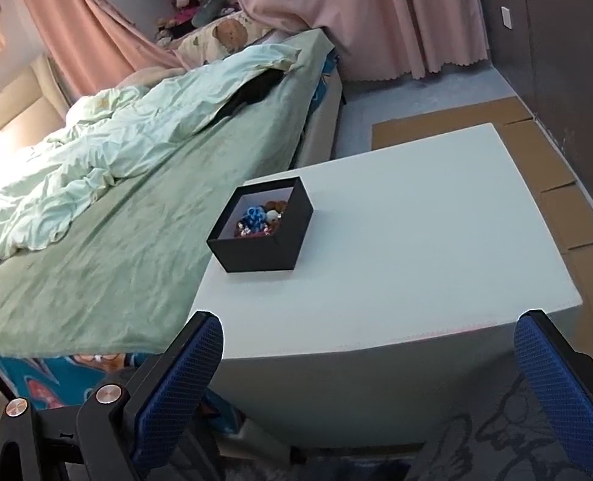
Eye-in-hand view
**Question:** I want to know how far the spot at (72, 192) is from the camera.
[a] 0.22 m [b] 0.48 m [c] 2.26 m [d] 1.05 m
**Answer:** d

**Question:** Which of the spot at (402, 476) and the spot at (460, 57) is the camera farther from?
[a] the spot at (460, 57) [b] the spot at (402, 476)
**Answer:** a

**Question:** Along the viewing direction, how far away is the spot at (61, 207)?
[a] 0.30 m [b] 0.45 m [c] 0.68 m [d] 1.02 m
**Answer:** d

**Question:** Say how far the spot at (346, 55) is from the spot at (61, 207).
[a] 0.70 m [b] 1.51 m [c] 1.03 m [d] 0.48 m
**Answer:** b

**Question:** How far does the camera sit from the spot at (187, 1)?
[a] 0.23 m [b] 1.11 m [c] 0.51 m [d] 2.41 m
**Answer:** d

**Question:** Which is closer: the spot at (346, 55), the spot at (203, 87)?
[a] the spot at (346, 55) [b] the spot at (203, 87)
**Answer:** b

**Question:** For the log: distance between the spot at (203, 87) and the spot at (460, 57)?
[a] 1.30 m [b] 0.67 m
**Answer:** a

